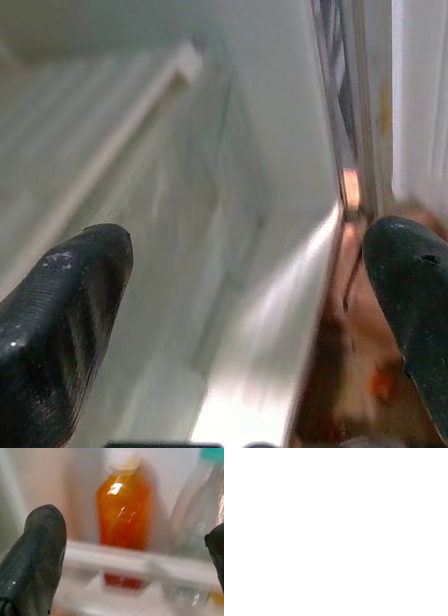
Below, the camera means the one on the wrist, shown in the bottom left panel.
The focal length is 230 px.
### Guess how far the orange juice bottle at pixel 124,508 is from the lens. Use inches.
9.2 inches or so.

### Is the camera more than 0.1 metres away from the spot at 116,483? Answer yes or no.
Yes

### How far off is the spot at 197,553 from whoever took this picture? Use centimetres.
23.2 centimetres.

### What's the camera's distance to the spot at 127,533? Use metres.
Depth: 0.250 metres.

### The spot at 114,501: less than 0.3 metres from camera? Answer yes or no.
Yes

